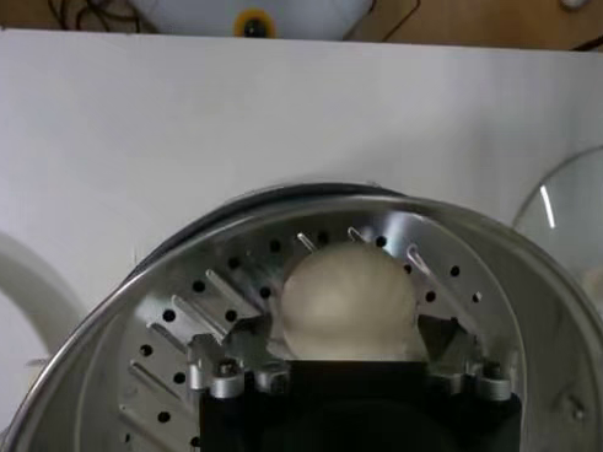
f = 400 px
I want the one farther from the camera, the spot at pixel (209, 257) or the spot at pixel (42, 421). -> the spot at pixel (209, 257)
If you measured from the camera, would the spot at pixel (189, 332) or the spot at pixel (575, 100) be closer? -> the spot at pixel (189, 332)
Find the real distance, not the image one, between the spot at pixel (575, 100) and the spot at pixel (189, 332). Answer in cm. No need to be exact. -> 44 cm
Next: the spot at pixel (580, 338) or the spot at pixel (359, 49), which is closer to the camera? -> the spot at pixel (580, 338)
